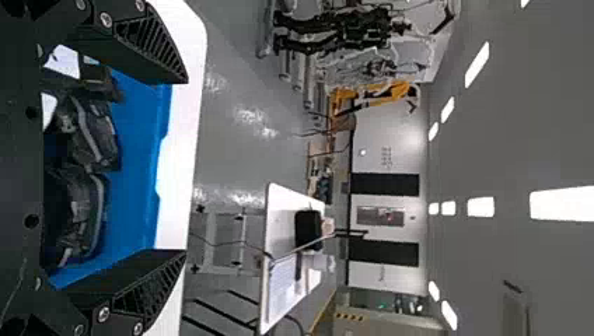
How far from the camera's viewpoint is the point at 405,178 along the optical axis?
28.998 ft

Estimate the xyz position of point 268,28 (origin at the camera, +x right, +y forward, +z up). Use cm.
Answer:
(-27.6, 286.4, 131.2)

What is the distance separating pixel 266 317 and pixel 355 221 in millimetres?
8274

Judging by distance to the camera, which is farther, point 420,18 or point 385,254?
point 385,254

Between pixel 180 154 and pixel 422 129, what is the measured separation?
895.5cm

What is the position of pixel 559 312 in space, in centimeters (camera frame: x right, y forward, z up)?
(236.4, 271.3, -132.0)

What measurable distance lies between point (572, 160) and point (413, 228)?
21.684 feet

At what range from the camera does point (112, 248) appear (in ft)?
1.30

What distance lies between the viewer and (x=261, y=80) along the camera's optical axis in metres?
2.96

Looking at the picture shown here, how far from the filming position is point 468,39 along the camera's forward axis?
18.651ft

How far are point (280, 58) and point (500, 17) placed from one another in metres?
3.23

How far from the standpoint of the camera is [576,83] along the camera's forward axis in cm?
256.8

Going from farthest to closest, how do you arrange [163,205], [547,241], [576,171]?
[547,241]
[576,171]
[163,205]

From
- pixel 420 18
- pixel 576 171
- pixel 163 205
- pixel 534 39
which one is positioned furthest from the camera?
pixel 420 18

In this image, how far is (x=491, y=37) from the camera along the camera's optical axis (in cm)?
454.5

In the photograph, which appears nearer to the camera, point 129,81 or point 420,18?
point 129,81

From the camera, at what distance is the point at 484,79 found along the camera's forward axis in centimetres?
485.2

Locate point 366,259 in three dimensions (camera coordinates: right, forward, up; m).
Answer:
(2.089, 9.173, -2.821)

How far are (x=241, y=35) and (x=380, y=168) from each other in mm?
7117

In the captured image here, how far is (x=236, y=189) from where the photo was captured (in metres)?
2.53

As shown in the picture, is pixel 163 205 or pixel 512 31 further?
pixel 512 31

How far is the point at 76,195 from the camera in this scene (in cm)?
32.4

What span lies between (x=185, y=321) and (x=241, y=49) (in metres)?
2.06
